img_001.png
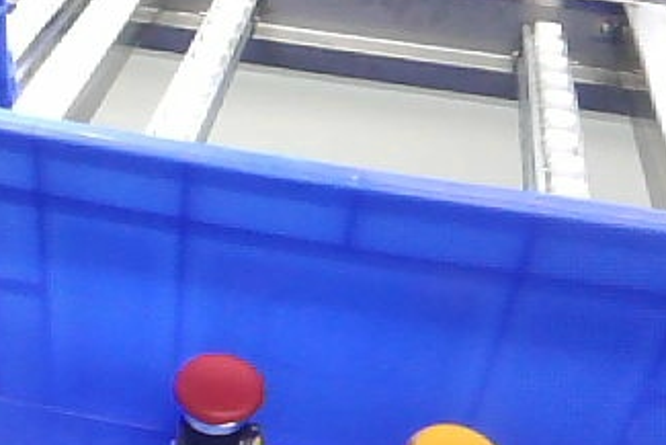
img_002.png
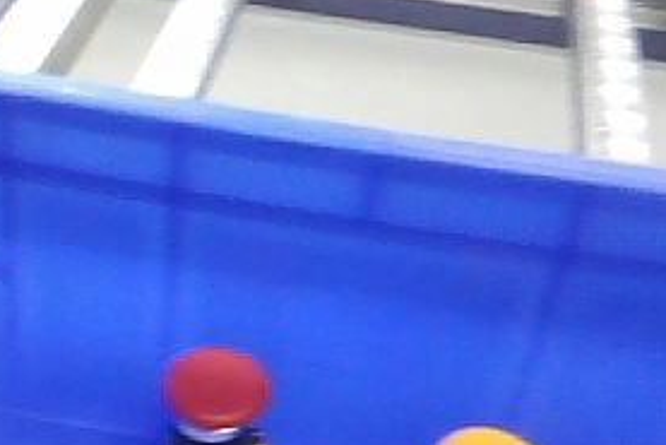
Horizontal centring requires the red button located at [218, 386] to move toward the right.
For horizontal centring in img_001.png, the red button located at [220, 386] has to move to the right.
